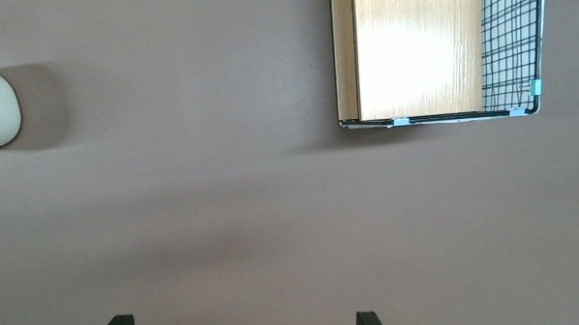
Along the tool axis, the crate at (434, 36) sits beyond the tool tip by 13.3 in.
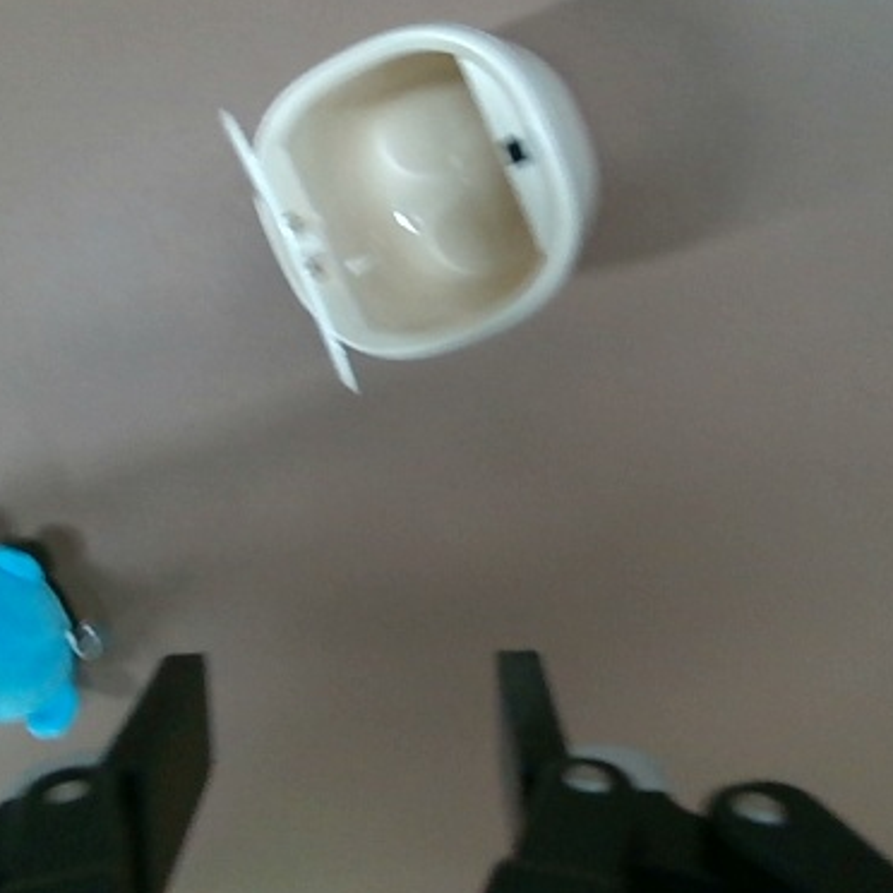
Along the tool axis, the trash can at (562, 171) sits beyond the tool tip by 8.9 in.
